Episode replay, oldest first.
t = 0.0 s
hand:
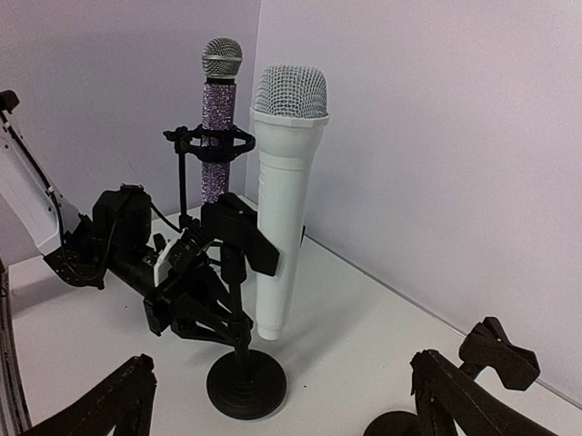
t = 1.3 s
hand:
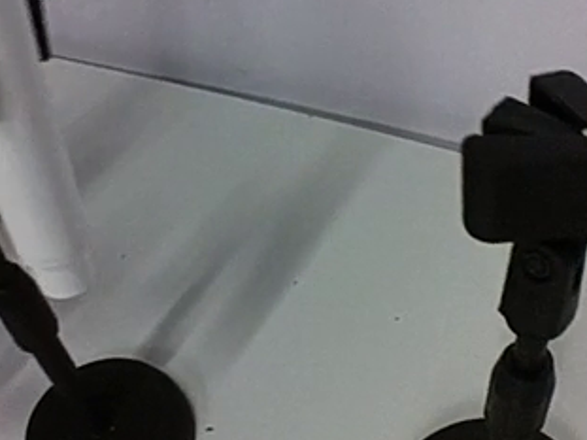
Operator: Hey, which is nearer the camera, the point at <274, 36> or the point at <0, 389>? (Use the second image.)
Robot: The point at <0, 389>
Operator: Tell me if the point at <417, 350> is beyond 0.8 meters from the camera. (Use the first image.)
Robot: No
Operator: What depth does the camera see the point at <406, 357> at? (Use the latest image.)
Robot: 0.397 meters
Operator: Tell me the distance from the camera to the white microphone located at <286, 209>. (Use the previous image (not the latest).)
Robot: 0.213 meters
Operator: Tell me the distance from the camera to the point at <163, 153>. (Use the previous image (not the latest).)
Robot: 0.743 meters
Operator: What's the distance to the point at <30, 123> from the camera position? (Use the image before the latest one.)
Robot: 0.479 meters
